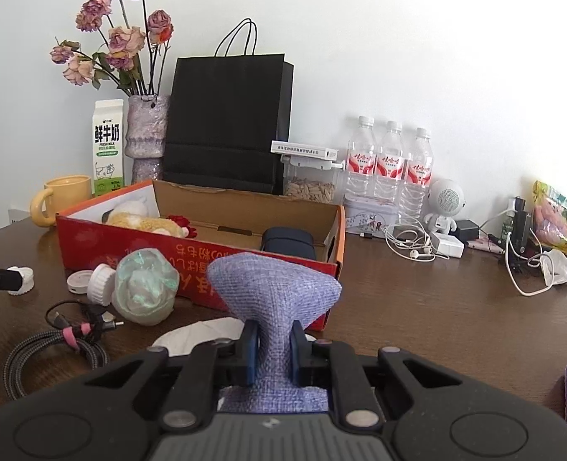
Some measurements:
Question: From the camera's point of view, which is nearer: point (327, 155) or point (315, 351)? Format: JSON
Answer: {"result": "point (315, 351)"}

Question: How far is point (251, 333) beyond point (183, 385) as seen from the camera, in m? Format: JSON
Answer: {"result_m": 0.051}

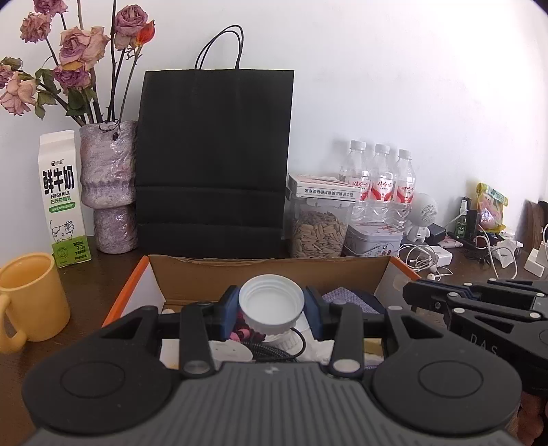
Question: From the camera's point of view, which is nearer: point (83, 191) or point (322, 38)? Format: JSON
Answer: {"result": "point (83, 191)"}

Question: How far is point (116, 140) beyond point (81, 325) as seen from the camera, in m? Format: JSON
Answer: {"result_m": 0.113}

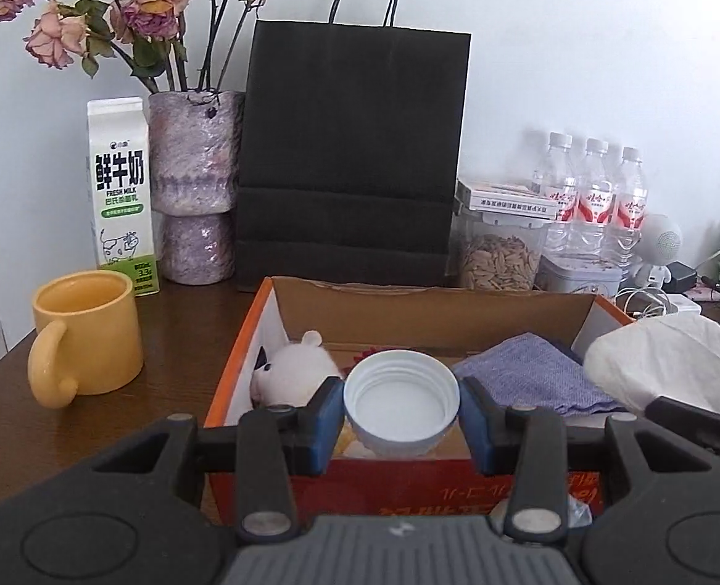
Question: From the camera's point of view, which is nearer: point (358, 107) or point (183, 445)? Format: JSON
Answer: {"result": "point (183, 445)"}

